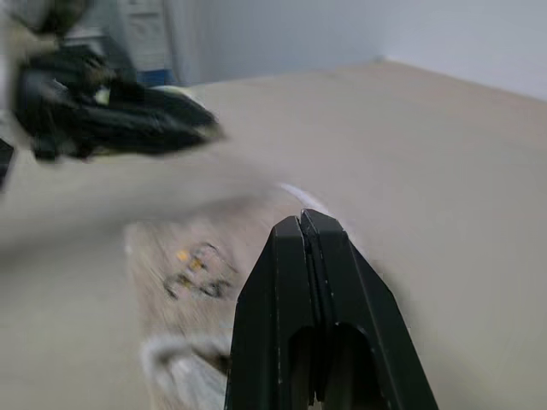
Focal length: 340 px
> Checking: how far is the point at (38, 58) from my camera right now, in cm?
Approximately 18.1 cm.
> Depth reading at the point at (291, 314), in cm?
5.9 cm, roughly.
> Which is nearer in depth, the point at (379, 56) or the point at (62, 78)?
It's the point at (62, 78).
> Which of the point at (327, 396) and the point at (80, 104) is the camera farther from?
The farther one is the point at (80, 104).
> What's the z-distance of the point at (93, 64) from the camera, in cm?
19.1 cm or so.
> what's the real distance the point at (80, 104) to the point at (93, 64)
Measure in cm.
About 2.8 cm, straight-line.
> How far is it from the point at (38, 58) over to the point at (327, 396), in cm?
Approximately 21.3 cm.
